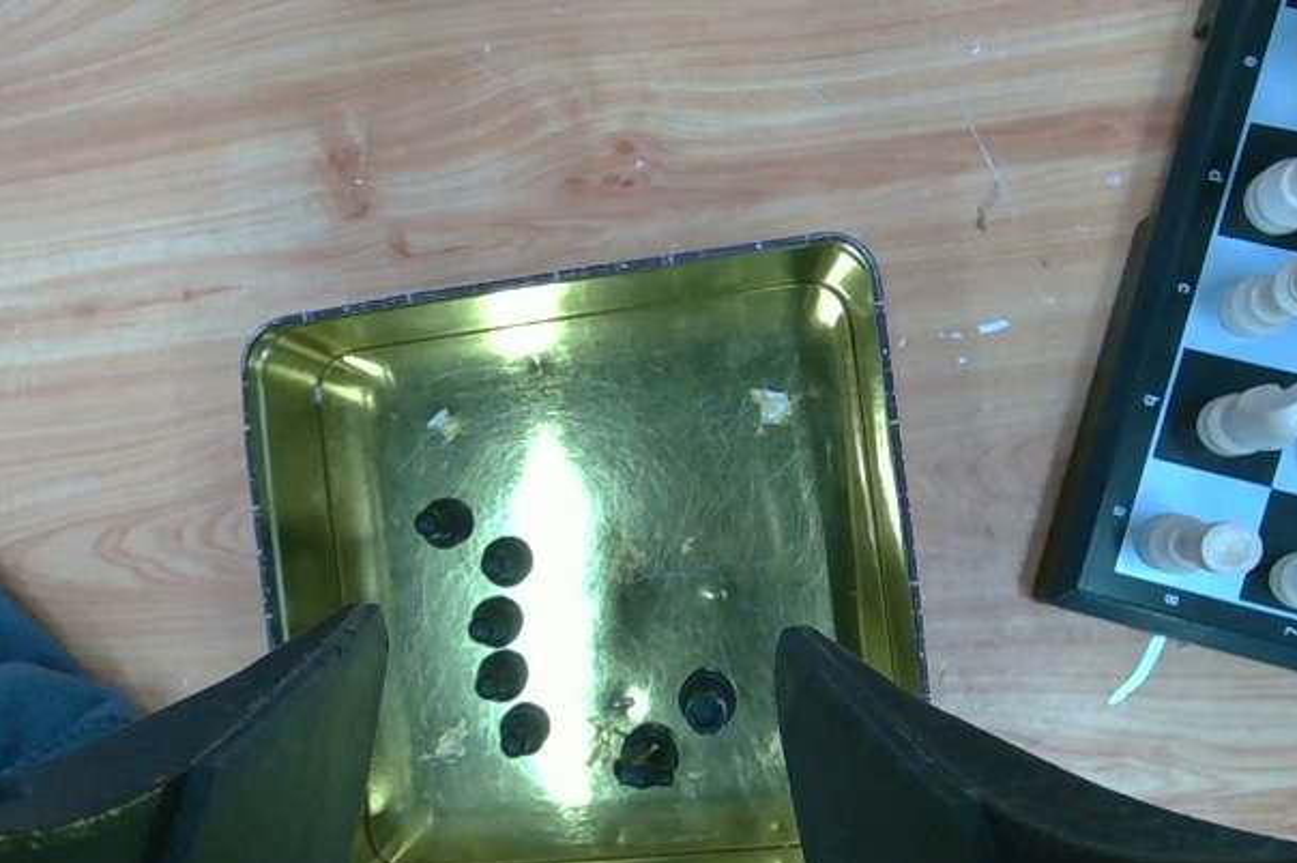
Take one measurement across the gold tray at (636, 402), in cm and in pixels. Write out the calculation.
Physical span ~ 17.2 cm
Edges: (272, 636), (909, 559)
Span in pixels = sqrt((909 - 272)**2 + (636 - 559)**2) = 642 px
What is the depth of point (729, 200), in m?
0.286
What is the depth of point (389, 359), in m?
0.296
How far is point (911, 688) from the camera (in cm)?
23.7
